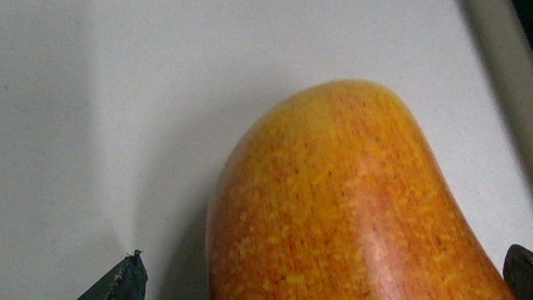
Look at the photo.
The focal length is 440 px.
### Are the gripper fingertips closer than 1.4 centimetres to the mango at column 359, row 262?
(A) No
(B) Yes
A

